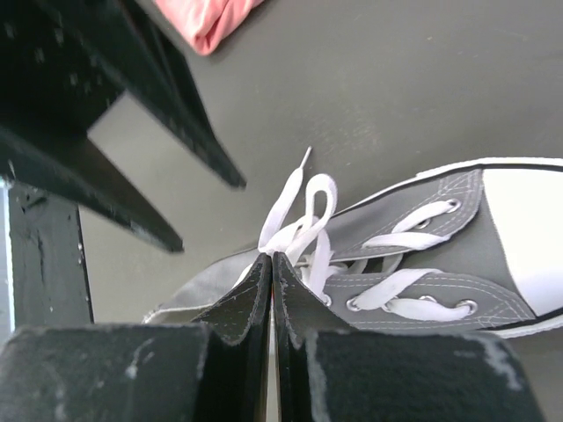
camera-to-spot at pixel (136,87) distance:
12 centimetres
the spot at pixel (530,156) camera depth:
19 centimetres
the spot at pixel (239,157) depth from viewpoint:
28 centimetres
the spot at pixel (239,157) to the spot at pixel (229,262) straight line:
9 centimetres
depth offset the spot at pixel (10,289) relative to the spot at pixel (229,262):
16 centimetres
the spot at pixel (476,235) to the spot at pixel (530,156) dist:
7 centimetres
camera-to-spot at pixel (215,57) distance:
32 centimetres
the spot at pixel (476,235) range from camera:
16 centimetres
